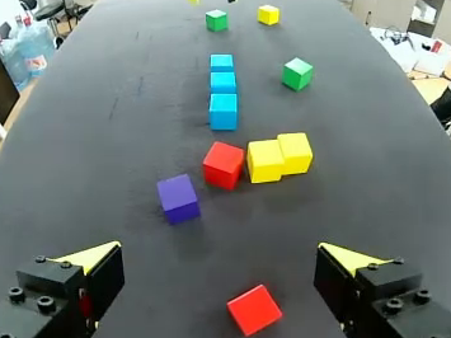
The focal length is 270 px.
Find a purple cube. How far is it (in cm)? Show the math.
Position in the image: (178, 197)
Edges: (171, 178), (185, 221)
Size in pixels = √((185 − 171)² + (221 − 178)²) = 45 px
Physical size ≈ 4.1 cm
Depth = focal length × physical size ÷ size in pixels = 270 × 4.1 ÷ 45 = 24.6 cm
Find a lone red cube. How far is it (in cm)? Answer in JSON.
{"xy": [255, 309], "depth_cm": 16.6}
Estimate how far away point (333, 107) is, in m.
0.336
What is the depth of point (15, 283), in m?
0.190
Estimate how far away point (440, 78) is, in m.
1.707
